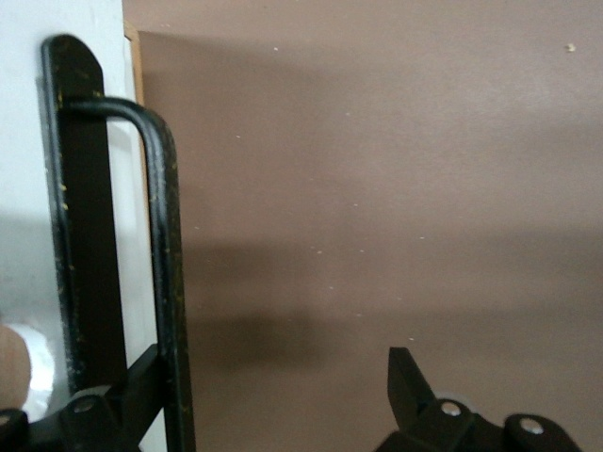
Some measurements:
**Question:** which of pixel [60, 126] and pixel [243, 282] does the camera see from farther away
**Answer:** pixel [243, 282]

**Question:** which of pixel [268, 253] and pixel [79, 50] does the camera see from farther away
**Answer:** pixel [268, 253]

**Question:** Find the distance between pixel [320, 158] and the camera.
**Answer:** 27.2 centimeters

